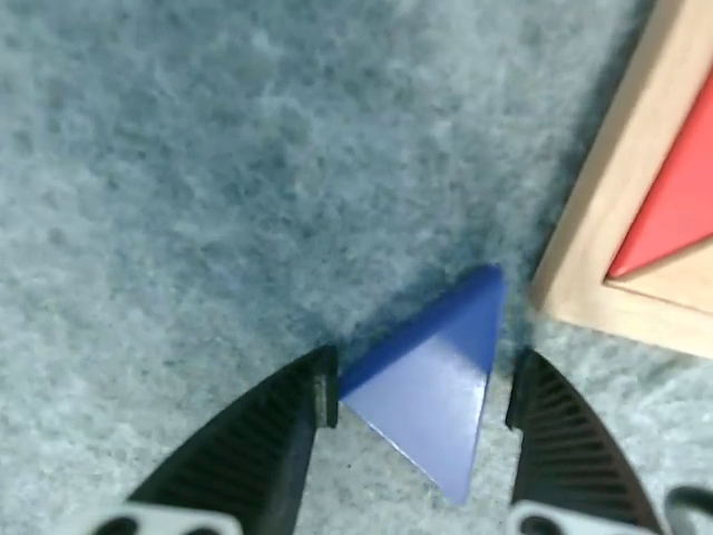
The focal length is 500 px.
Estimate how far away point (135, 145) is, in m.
0.099
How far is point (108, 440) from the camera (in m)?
0.130
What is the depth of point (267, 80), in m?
0.094
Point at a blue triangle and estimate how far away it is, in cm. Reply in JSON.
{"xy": [417, 387], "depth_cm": 11.1}
